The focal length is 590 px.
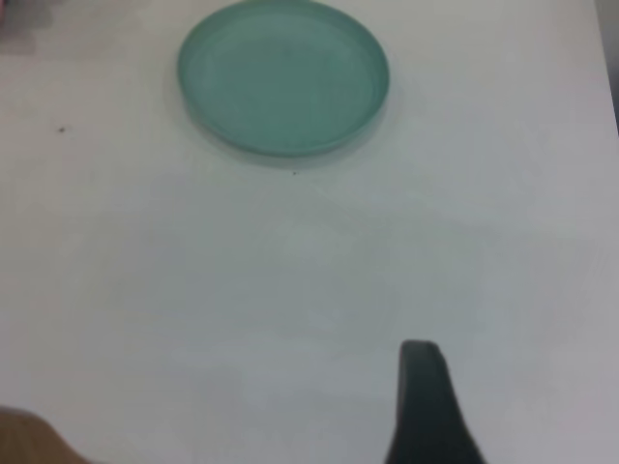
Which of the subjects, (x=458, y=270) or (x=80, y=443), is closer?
(x=80, y=443)

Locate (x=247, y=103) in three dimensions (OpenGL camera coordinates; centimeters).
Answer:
(-5.5, 12.8, -56.6)

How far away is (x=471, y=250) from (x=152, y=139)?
0.303 m

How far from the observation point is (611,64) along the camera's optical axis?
2.417 feet

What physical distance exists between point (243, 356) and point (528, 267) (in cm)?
24.9

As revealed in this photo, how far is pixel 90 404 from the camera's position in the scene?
418mm

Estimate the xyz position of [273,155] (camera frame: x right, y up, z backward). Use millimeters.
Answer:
(-28, 75, -540)

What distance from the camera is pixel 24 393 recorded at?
418 mm

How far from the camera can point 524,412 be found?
0.433m

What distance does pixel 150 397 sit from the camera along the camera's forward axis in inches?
16.62

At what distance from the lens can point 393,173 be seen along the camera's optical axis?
54.1 cm

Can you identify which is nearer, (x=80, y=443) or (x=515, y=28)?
(x=80, y=443)

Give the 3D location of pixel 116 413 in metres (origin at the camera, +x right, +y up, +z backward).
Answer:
(-0.131, -0.124, -0.415)

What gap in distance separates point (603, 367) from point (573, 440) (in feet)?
0.215

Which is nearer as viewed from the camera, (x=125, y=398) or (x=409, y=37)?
(x=125, y=398)

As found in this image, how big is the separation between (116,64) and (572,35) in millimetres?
490

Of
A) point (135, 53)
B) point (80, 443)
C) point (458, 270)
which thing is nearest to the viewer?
point (80, 443)

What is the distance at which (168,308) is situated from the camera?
45.8cm

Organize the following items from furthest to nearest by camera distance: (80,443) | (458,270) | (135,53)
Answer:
(135,53) → (458,270) → (80,443)

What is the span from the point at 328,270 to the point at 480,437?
0.551 feet

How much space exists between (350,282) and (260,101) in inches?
8.16

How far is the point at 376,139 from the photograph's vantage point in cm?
56.1

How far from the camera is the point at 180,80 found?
1.859ft
